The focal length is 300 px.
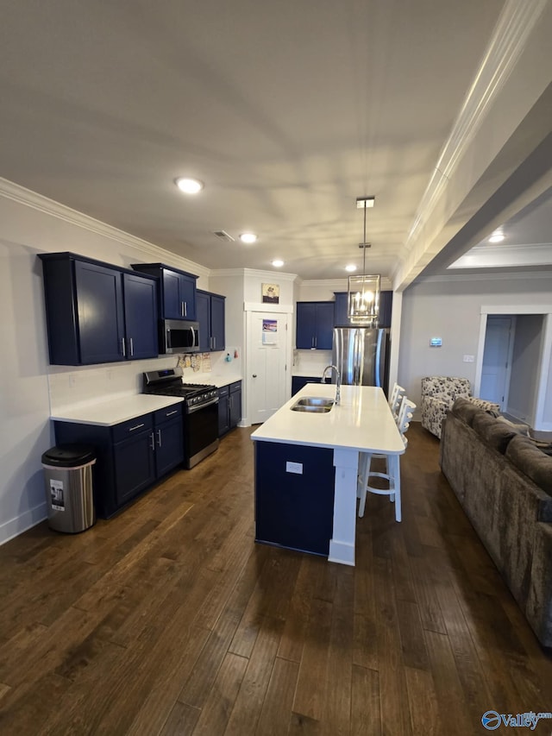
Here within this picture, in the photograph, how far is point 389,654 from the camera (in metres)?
1.53

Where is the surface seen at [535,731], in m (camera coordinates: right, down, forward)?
(1.05, 1.48, 1.23)

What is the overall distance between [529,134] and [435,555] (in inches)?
100

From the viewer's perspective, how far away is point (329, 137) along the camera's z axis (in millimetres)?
1751

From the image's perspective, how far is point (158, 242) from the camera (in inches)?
145

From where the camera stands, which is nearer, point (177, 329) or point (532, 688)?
point (532, 688)

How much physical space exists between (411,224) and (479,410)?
1.94m

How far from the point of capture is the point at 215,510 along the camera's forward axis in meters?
2.76

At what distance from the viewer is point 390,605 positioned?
182 centimetres

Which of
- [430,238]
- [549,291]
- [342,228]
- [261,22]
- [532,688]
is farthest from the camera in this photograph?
[549,291]

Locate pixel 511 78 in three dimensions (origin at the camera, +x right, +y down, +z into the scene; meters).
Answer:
(0.89, -1.10, 1.15)

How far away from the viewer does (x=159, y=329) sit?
355 centimetres

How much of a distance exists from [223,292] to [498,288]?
4.65m

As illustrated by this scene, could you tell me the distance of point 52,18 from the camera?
1.12 metres

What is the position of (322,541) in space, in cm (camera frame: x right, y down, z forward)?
(33, 125, 219)

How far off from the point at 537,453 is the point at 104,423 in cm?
316

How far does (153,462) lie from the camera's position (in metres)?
3.06

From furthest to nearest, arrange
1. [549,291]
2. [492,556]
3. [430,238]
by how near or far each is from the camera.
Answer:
[549,291] > [430,238] > [492,556]

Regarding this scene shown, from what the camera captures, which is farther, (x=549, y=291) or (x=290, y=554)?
(x=549, y=291)

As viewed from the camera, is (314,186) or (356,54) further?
(314,186)

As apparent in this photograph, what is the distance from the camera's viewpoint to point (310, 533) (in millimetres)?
2205

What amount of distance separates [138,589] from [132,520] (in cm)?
81

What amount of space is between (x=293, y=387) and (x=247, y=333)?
5.19 ft
